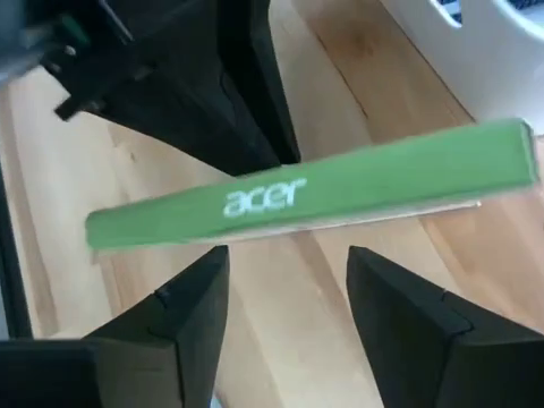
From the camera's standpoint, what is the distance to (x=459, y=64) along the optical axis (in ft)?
0.457

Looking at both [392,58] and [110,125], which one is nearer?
[392,58]

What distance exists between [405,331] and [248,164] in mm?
79

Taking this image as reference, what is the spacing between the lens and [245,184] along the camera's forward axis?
0.302ft

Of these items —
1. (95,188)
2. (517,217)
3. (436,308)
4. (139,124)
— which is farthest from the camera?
(95,188)

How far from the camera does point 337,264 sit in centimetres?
16.8

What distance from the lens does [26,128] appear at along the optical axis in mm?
260

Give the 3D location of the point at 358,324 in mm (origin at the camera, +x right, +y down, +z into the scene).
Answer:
(23, 32, 98)

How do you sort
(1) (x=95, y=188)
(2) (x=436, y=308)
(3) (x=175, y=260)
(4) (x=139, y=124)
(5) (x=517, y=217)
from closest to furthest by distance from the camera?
(2) (x=436, y=308) < (4) (x=139, y=124) < (5) (x=517, y=217) < (3) (x=175, y=260) < (1) (x=95, y=188)

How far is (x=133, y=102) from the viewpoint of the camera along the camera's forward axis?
0.118m

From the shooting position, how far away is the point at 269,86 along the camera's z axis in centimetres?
13.5

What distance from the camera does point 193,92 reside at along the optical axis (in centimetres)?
10.8

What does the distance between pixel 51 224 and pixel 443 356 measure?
24.3 cm

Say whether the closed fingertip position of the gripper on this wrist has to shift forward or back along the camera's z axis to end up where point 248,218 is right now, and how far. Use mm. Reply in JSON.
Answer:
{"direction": "back", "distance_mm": 20}

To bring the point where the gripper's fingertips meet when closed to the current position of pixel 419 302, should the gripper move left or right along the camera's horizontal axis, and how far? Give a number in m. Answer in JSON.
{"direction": "right", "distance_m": 0.022}

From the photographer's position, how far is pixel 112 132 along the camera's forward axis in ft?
0.754

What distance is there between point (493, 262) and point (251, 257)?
10.4 centimetres

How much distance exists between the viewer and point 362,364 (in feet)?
0.516

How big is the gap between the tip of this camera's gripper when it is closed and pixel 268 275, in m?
0.071

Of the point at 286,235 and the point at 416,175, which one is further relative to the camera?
the point at 286,235

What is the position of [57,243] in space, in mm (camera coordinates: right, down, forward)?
(-137, 25, 230)

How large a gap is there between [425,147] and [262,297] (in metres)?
0.120

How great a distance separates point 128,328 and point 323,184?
0.163 ft

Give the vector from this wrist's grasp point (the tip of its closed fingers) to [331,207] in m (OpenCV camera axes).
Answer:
(0.006, -0.018, -0.027)

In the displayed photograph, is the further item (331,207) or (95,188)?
(95,188)

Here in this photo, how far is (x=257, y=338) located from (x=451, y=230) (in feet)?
0.324

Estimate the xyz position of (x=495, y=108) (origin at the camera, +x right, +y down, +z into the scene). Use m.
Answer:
(0.082, -0.035, 0.137)
